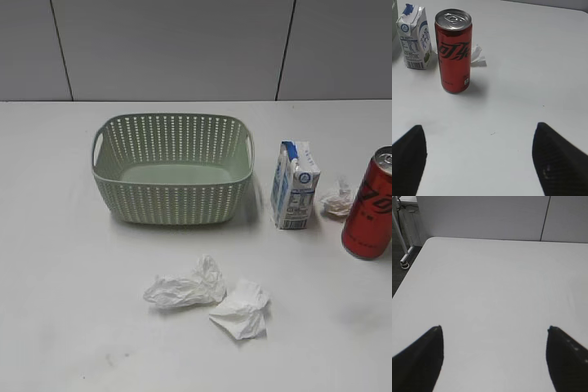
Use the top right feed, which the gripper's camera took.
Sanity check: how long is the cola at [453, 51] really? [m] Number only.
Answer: 0.150
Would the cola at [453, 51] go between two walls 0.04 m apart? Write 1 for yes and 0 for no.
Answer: 0
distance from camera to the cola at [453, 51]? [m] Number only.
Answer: 0.329
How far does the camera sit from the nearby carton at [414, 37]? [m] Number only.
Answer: 0.377
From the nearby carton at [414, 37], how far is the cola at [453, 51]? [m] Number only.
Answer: 0.095
